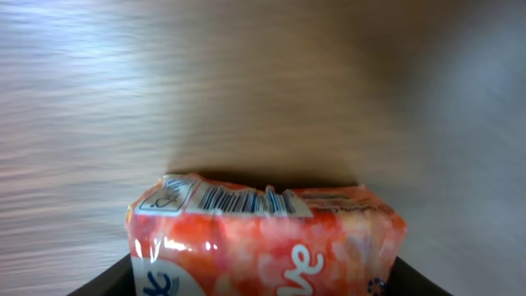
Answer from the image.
Distance from the fingertips to the small red packet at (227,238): 37 millimeters.
